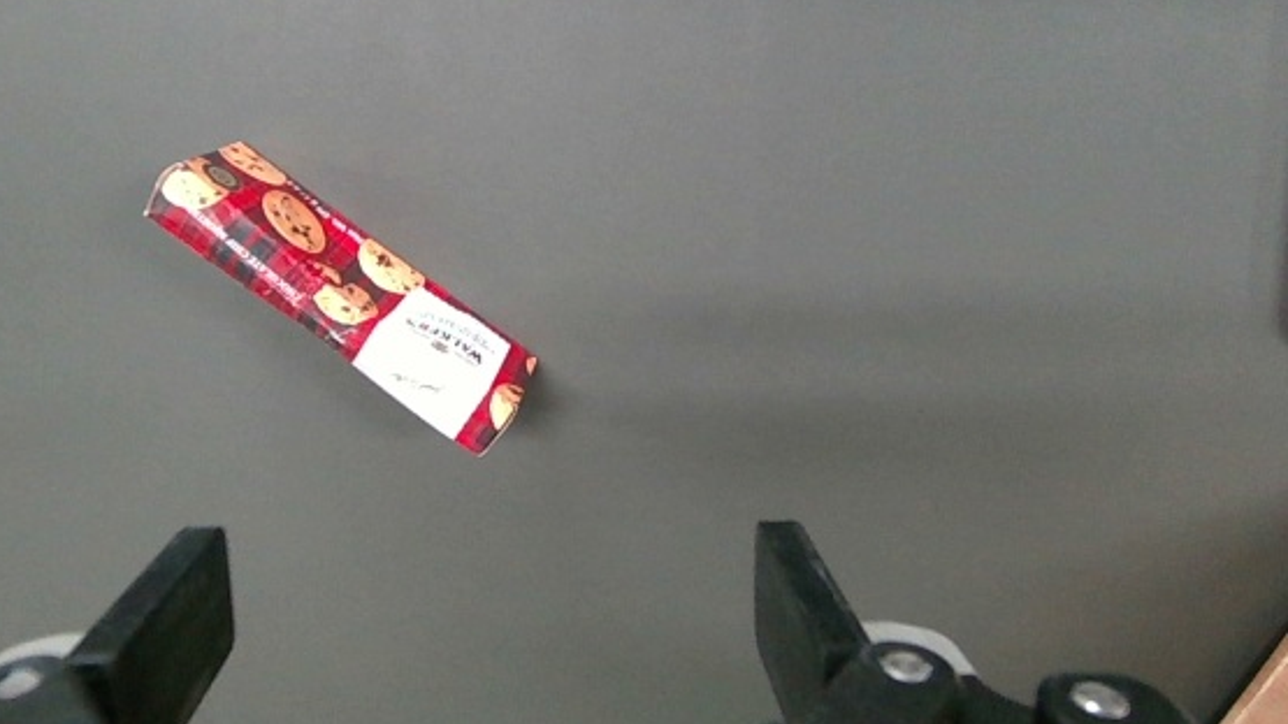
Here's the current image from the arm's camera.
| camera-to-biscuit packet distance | 48.3 cm. |
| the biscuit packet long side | 23.1 cm. |
